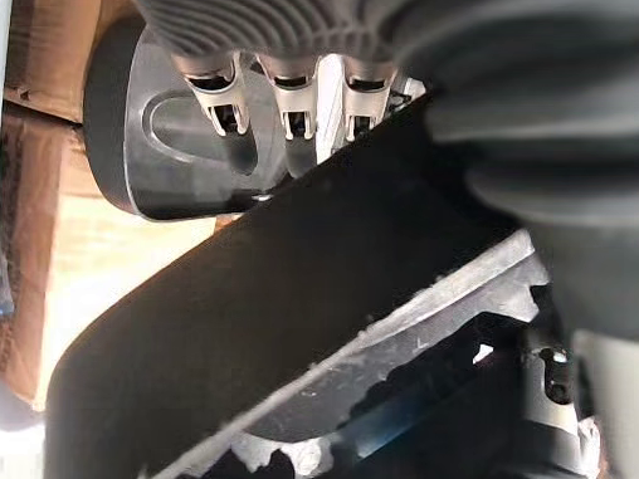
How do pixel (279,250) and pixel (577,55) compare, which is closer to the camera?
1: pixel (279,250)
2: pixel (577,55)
2
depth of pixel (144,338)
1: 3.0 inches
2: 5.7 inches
1
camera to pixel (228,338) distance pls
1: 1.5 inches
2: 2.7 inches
2
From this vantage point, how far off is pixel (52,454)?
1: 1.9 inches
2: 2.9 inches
2
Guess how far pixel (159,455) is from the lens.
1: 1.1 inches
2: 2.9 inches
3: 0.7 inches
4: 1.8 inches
2
